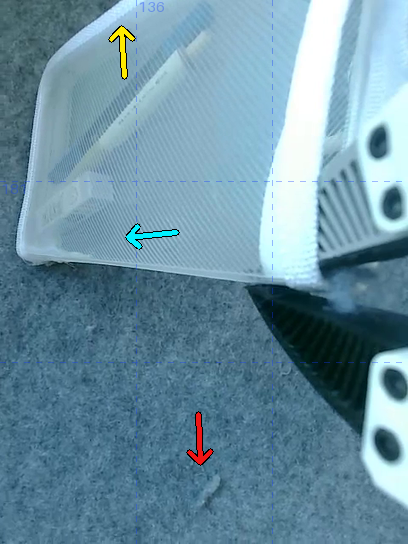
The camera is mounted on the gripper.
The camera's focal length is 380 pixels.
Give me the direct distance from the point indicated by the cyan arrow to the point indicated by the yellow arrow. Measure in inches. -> 5 in
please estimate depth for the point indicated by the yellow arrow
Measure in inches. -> 9 in
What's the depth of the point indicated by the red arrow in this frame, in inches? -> 10 in
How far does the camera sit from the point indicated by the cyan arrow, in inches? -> 9 in
